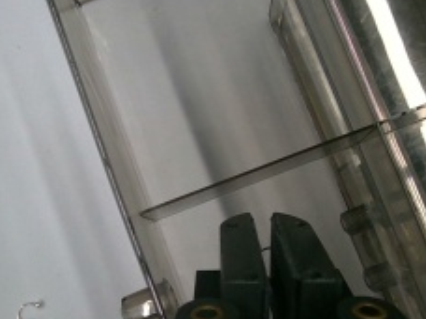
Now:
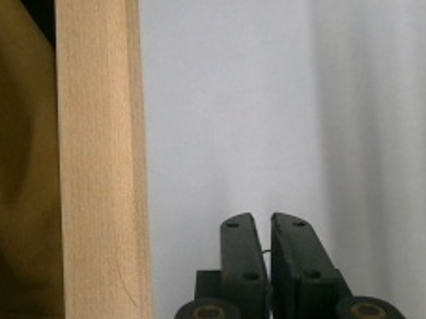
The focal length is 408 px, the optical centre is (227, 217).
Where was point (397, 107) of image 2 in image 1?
[102, 165]
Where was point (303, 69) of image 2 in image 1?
[30, 158]
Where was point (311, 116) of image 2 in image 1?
[44, 190]
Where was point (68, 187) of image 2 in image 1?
out of view
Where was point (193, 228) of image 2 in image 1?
out of view
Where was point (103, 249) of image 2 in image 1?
out of view
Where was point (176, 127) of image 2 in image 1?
out of view
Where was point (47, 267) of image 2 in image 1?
out of view
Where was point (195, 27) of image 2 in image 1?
out of view
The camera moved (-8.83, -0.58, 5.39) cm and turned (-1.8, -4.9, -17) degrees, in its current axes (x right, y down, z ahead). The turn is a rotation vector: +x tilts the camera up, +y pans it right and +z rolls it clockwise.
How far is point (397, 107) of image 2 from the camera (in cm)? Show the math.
In image 1: (102, 165)
Lens distortion: small
Corrected for the turn = (102, 165) rotated by (1.8, 4.9, 17) degrees = (160, 125)
Disparity in x = 160 - 397 = -237 px
Pixels from centre = 160 - 227 = -67 px
Depth = (focal length · move right - pixels from centre · move ahead) / disparity = (408 · (-8.83) - (-67) · 5.39) / (-237) = (-3602.64 - (-361.13)) / (-237) = -3241.51 / (-237) = 13.7 cm
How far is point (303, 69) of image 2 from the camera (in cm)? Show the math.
In image 1: (30, 158)
Lens distortion: small
Corrected for the turn = (30, 158) rotated by (1.8, 4.9, 17) degrees = (96, 99)
Disparity in x = 96 - 303 = -207 px
Pixels from centre = 96 - 227 = -131 px
Depth = (focal length · move right - pixels from centre · move ahead) / disparity = (408 · (-8.83) - (-131) · 5.39) / (-207) = (-3602.64 - (-706.09)) / (-207) = -2896.55 / (-207) = 14.0 cm
